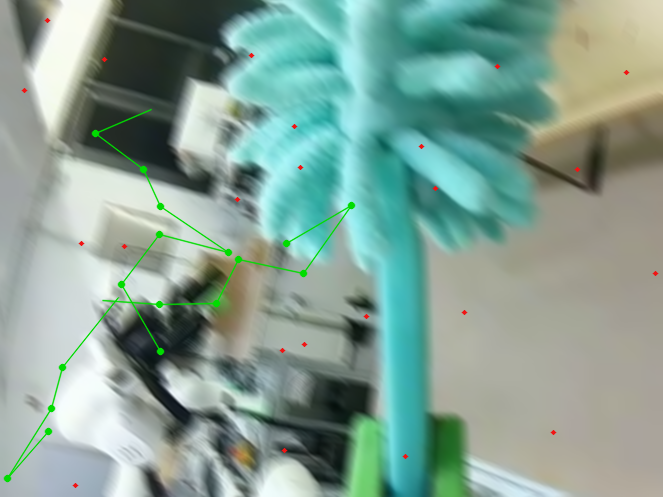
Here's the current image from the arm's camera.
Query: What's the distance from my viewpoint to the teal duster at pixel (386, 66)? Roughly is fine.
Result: 0.1 m.
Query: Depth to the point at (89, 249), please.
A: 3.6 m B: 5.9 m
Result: B
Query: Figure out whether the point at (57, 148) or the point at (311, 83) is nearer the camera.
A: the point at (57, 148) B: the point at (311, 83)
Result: B
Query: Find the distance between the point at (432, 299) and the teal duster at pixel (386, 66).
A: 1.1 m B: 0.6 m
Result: A
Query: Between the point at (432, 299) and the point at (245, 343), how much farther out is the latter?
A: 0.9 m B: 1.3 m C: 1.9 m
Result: B
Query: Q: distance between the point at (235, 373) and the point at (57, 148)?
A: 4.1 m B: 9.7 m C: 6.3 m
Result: A
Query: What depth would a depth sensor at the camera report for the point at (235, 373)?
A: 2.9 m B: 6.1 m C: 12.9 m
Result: A
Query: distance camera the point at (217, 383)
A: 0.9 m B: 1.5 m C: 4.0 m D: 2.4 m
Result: D
